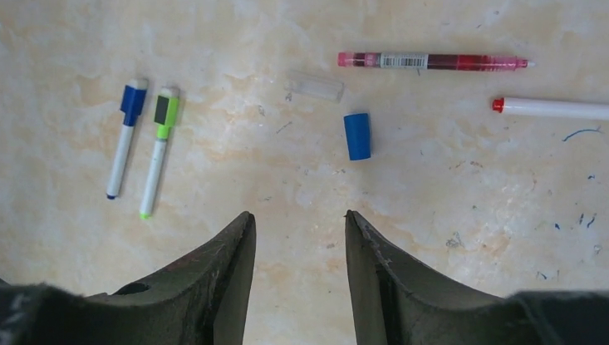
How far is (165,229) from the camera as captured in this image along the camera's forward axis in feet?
1.042

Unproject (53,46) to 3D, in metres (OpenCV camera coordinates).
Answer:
(-0.230, -0.115, 0.328)

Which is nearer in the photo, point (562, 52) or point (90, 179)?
point (562, 52)

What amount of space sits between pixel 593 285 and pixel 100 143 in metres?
0.394

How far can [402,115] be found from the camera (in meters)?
0.242

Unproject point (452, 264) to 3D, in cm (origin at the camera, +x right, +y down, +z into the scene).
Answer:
(10.2, 6.3, 24.6)

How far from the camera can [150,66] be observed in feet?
0.979

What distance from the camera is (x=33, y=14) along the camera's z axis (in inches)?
12.97

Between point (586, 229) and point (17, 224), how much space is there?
1.644ft

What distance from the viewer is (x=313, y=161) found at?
26.6 cm

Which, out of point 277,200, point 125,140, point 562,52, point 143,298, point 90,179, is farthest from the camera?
point 90,179

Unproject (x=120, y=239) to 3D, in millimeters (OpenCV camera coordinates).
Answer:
(-172, 62, 336)

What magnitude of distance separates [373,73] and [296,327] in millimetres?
205

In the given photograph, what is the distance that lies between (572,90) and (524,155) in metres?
0.046

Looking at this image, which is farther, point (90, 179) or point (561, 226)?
point (90, 179)

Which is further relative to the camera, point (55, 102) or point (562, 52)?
point (55, 102)

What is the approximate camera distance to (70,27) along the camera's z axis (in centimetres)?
31.9

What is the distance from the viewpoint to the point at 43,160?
35.2cm

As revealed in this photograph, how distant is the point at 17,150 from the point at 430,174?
0.395 metres

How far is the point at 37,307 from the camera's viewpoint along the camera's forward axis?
3.3cm

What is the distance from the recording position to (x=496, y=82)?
0.727 feet

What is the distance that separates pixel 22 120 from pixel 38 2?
0.113 m

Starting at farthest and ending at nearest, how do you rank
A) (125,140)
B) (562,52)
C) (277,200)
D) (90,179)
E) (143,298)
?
(90,179) > (125,140) > (277,200) > (562,52) > (143,298)
